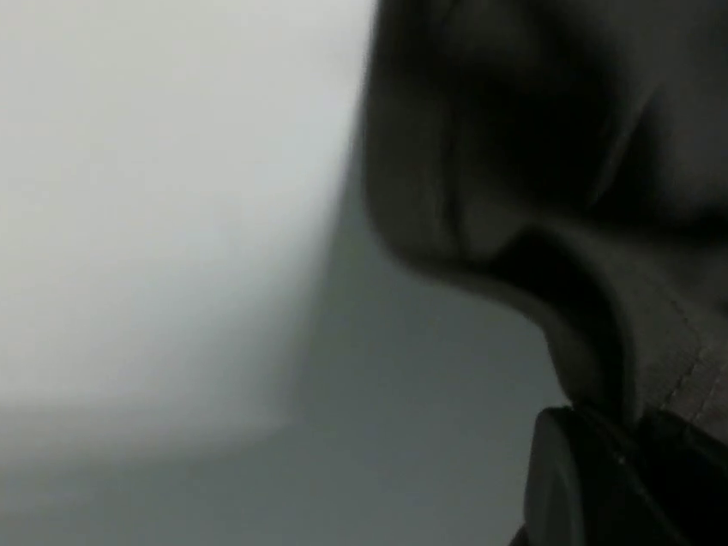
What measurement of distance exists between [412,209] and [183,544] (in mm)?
116

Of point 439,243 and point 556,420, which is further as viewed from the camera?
point 439,243

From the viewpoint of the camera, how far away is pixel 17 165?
0.642 feet

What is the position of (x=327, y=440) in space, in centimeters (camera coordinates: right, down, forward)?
(-1.1, 4.9, 22.7)

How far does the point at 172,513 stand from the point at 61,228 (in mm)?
85

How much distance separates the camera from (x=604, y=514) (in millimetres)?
91

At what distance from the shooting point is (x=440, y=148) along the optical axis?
222 mm

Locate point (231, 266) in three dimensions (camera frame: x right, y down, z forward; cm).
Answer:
(-3.7, -0.2, 21.4)

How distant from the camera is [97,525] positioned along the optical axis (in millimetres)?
210

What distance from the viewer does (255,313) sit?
21.8cm

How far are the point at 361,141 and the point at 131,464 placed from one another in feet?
0.365

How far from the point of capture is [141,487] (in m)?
0.213

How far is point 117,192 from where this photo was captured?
204mm

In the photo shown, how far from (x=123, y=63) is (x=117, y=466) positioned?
0.109 m

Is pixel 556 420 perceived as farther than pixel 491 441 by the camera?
No

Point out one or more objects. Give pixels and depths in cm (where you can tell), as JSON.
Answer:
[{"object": "desktop", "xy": [18, 173], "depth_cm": 19.6}, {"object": "shirt", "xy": [617, 129]}]

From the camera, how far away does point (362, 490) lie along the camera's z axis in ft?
0.759
